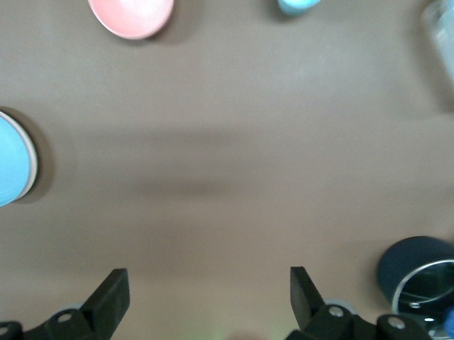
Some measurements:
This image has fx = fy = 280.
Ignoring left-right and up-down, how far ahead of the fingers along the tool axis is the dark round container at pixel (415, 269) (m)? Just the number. 0.271
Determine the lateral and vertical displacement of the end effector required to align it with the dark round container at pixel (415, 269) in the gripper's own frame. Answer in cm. right 32.3, then down 13.7
